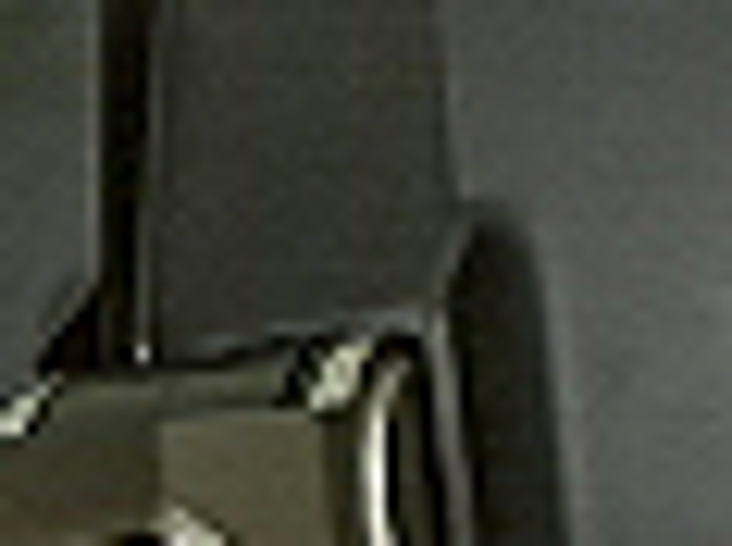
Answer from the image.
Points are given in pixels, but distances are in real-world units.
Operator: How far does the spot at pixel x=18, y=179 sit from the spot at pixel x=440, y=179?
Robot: 23.5 centimeters
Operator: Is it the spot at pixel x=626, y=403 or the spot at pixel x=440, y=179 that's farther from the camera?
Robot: the spot at pixel x=440, y=179
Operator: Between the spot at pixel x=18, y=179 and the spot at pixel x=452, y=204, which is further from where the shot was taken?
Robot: the spot at pixel x=18, y=179
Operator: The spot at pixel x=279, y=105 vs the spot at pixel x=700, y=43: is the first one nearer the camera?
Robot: no
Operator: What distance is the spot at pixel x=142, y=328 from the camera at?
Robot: 56.6 centimeters
